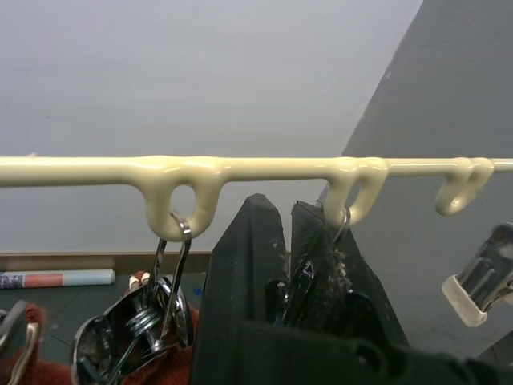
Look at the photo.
From where this photo was taken, how far away is the surface at (273, 243) in cm? Round it.

roughly 7 cm

Find the distance between the surface at (26, 181) and the camera. Give it in cm. Round it.

roughly 6 cm

Camera-to-surface at (401, 171) range in cm? Round it.

roughly 9 cm

What is the distance between the camera and the surface at (354, 258) in cm? Round it.

roughly 7 cm

Tell me the distance between the surface at (354, 258) and the surface at (320, 288). Give it in cm. Round it.

roughly 1 cm

Can you estimate how far the surface at (226, 275) is from the surface at (354, 286) in cm? Round it.

roughly 3 cm

